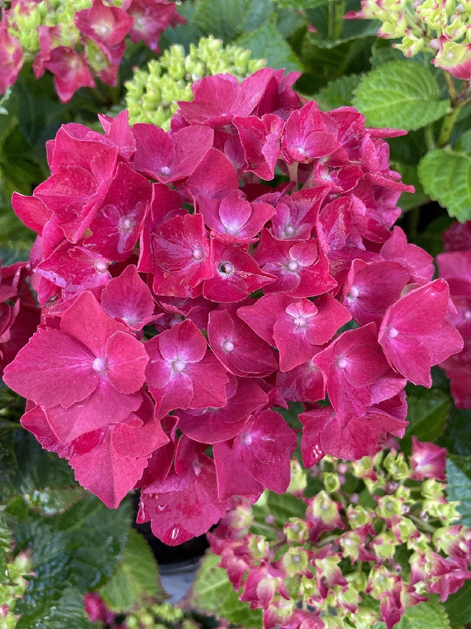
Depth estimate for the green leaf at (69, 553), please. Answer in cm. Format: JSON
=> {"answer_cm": 34.9}
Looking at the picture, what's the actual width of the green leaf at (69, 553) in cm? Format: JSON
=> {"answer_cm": 6.6}
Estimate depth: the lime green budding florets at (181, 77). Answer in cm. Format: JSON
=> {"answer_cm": 33.8}
